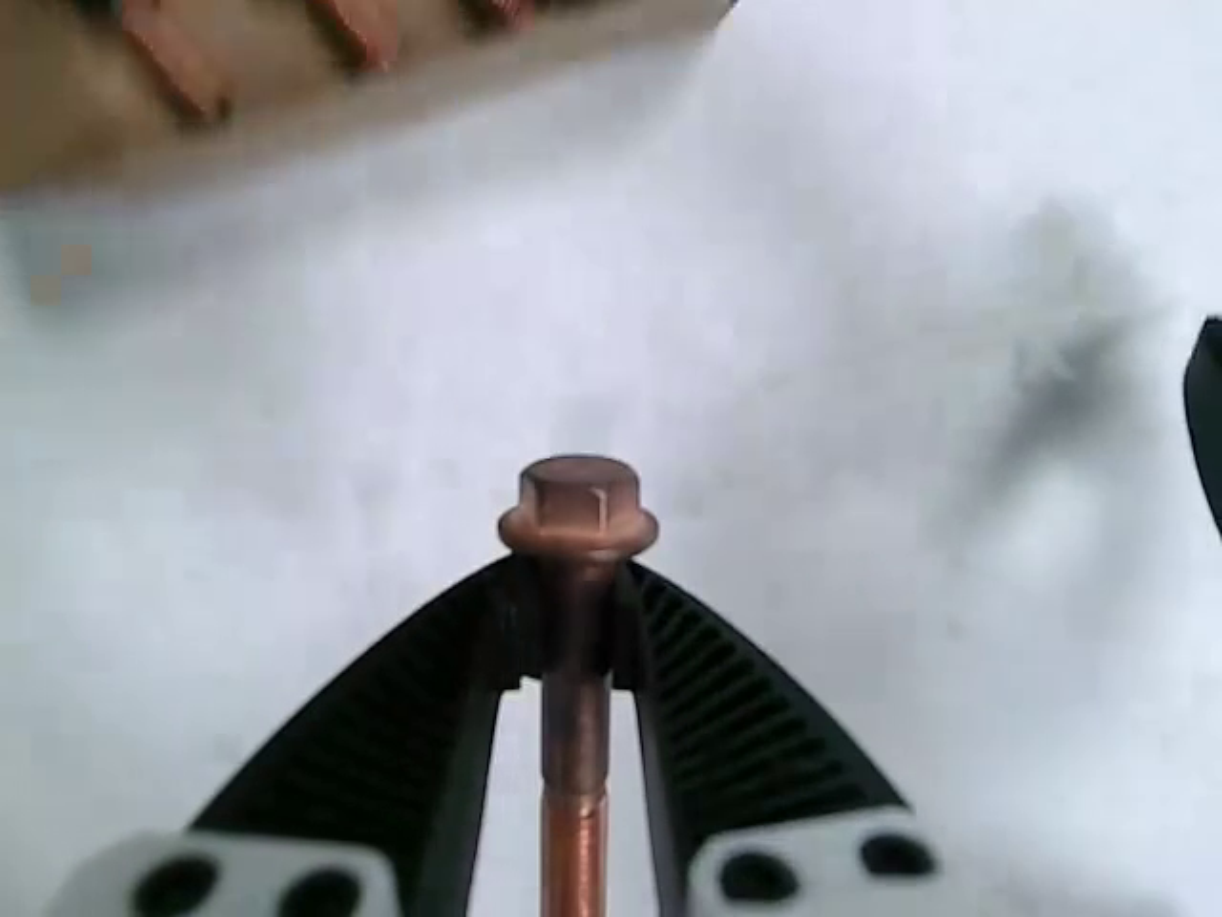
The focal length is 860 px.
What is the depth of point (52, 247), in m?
0.22
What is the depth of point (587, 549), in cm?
12.6
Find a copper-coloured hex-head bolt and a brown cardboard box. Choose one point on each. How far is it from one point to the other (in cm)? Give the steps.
Copper-coloured hex-head bolt: at (579, 511), depth ~ 12.7 cm
Brown cardboard box: at (86, 115), depth ~ 19.2 cm
Offset across the image ~ 14.0 cm
Depth offset = 19.2 - 12.7 = 6.5 cm
Straight-line distance = sqrt(offset across the image**2 + depth offset**2) = sqrt(14.0**2 + 6.5**2) = 15.4 cm
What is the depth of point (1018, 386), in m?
0.23
